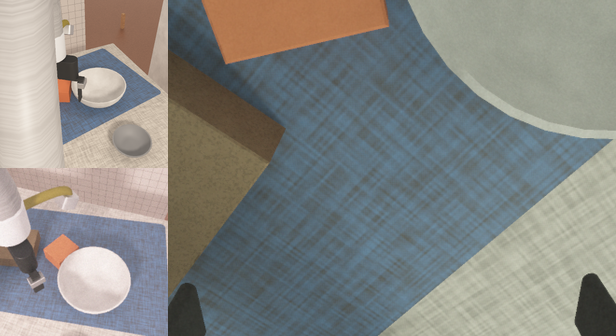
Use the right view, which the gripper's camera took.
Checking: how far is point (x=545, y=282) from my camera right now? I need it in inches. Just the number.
10.0
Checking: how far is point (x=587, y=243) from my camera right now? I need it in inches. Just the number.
9.6
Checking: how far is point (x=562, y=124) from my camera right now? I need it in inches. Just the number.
6.2
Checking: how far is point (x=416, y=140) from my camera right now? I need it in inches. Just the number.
8.5
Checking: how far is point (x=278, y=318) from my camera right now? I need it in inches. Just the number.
10.2
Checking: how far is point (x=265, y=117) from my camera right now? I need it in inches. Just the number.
8.1
